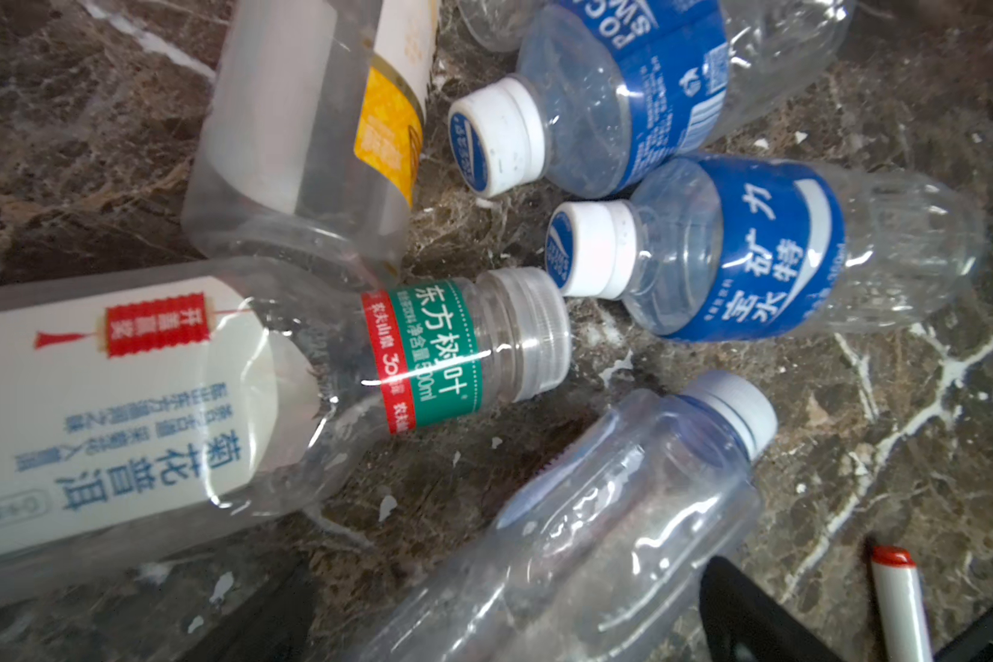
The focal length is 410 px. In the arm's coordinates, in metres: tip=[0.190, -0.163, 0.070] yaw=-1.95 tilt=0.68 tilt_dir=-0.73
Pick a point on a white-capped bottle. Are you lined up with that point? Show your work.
White-capped bottle: at (745, 249)
Going straight down, the gripper lands at: (457, 521)
Gap right in the picture ≈ 0.076 m
Gap up in the picture ≈ 0.082 m
Picture right, in the arm's axes = (cos(yaw), sin(yaw)) = (cos(-1.95), sin(-1.95)) = (-0.370, -0.929)
Picture up, in the arm's axes = (-sin(yaw), cos(yaw)) = (0.929, -0.370)
Move = gap right × picture right + gap up × picture up = 0.076 × (-0.370, -0.929) + 0.082 × (0.929, -0.370) = (0.048, -0.101) m
Target = tip + move = (0.190, -0.163) + (0.048, -0.101) = (0.238, -0.264) m
Length of the move = √(0.048² + (-0.101)²) = 0.112 m
Lined up (within 0.02 m)? 0.112 ≥ 0.02, so no
